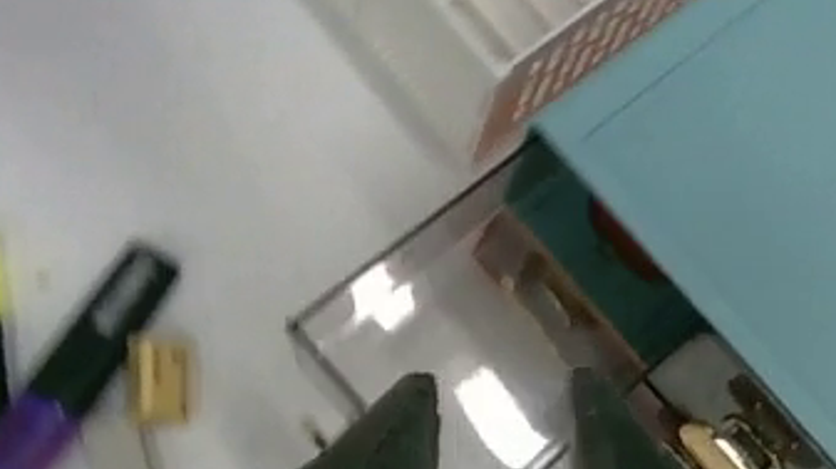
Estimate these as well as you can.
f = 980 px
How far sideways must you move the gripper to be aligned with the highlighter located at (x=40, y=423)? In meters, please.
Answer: Left 0.177 meters.
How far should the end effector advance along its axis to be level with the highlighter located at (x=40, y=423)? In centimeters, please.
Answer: Around 10.7 centimeters.
